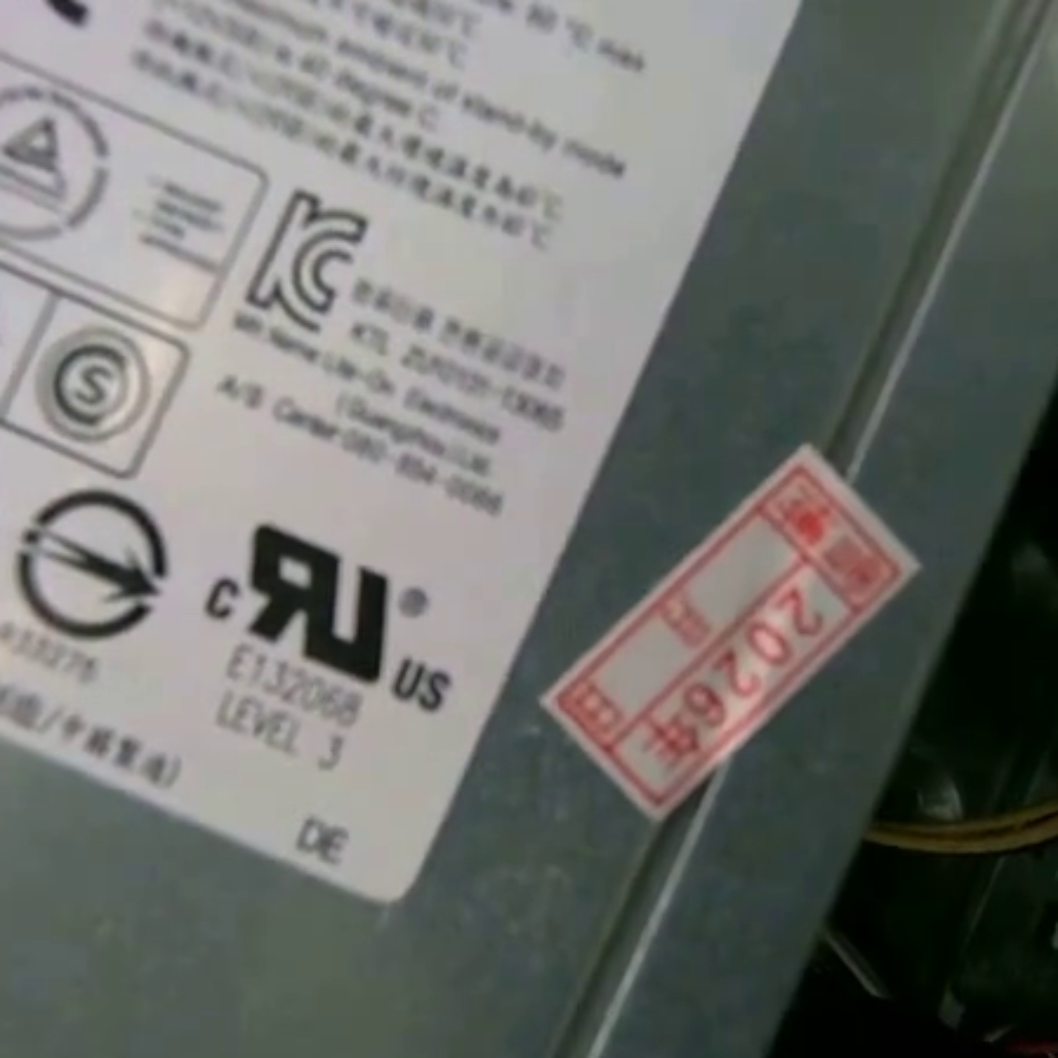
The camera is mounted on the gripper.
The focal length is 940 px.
- Whats the length of the red-and-white sticker
Answer in cm.
- 1.5 centimeters
